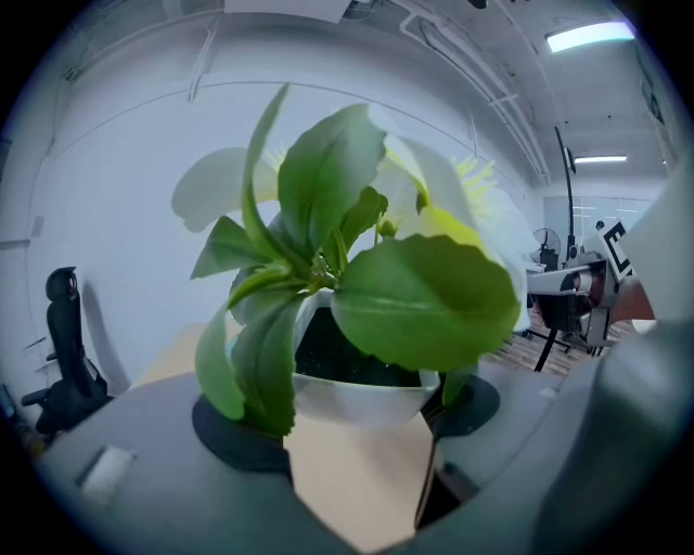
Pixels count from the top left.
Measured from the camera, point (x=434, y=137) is 105.6 cm away.
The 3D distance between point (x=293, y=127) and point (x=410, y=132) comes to 86.1 cm.
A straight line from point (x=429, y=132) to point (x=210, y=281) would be 186.3 cm long.
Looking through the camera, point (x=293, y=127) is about 67.9 cm away.
